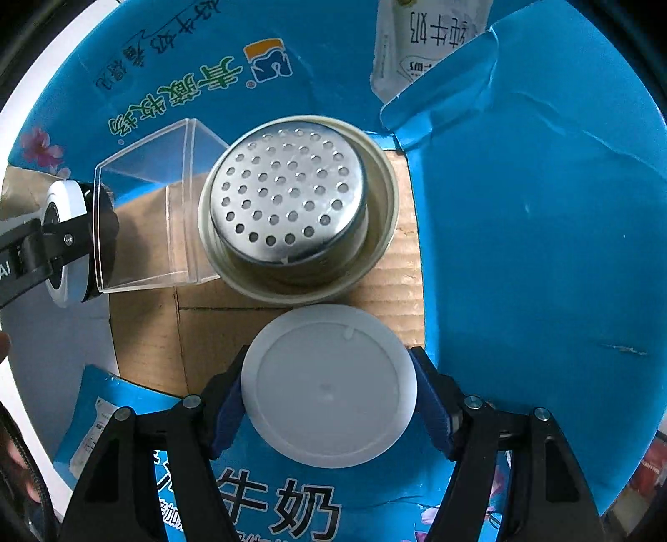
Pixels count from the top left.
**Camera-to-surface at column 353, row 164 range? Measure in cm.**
6.0

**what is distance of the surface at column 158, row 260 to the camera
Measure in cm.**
12.9

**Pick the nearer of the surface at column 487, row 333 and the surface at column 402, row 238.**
surface at column 487, row 333

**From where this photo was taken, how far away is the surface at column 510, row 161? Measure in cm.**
6.4

